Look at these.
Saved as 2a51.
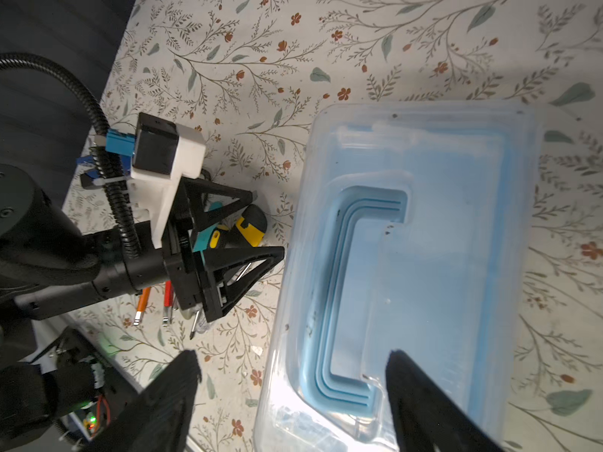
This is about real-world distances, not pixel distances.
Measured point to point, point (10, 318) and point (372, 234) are 27.0 cm apart.
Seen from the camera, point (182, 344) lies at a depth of 36.4 cm.
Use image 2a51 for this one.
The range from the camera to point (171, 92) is 43.3 cm.
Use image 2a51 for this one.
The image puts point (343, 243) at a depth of 16.8 cm.
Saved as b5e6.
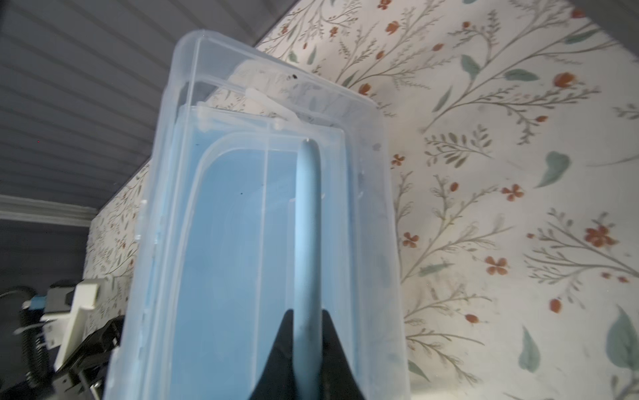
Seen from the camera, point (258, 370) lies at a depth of 15.3 cm.
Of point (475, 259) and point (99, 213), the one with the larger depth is point (99, 213).
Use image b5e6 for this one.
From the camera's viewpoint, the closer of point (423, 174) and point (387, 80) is point (423, 174).
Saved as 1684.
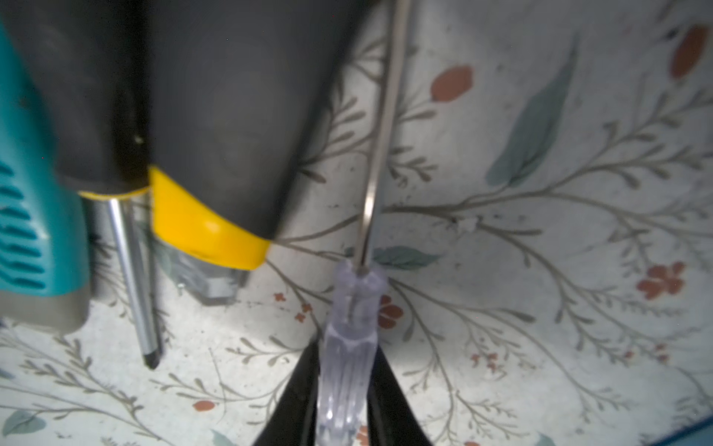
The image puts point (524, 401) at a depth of 10.4 cm.
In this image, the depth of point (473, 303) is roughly 8.3 cm.
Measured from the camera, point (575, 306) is 8.3 cm away.
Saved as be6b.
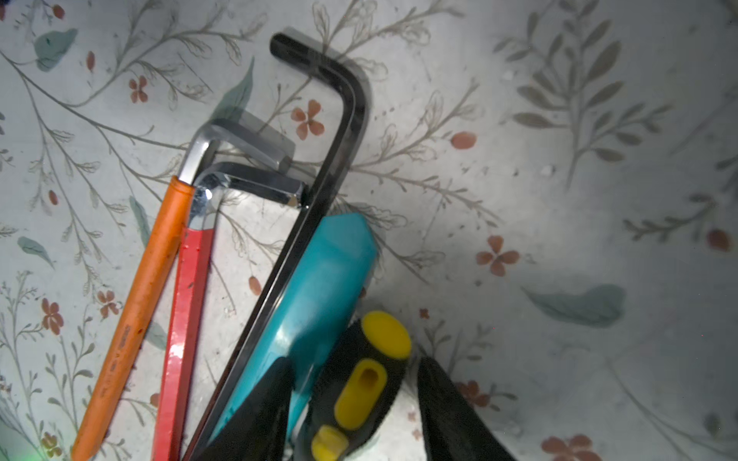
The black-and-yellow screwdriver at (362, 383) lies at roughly 8.0 cm from the camera.
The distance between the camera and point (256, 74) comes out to 10.6 cm.
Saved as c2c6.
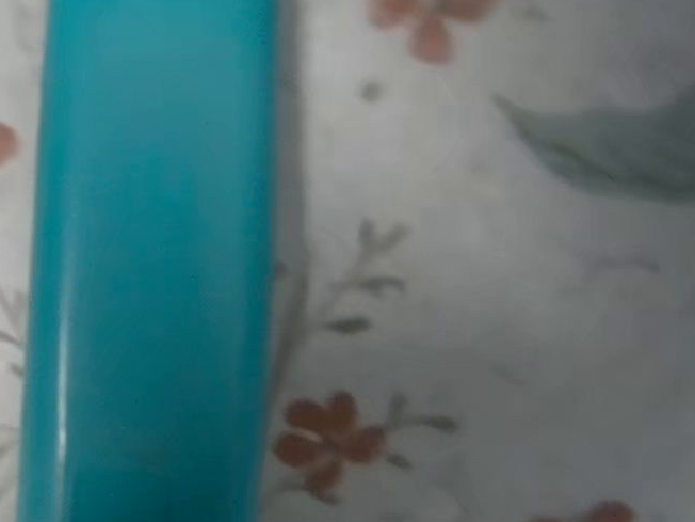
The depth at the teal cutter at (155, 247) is 7.3 cm.
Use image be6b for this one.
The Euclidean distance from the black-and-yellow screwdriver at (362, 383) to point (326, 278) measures 3.3 cm.
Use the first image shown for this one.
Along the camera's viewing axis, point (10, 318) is 18.2 cm out.
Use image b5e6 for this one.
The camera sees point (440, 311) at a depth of 18.4 cm.
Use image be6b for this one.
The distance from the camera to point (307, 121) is 10.2 cm.
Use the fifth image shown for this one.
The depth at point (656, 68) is 9.1 cm.
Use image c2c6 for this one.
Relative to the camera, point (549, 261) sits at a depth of 9.4 cm.
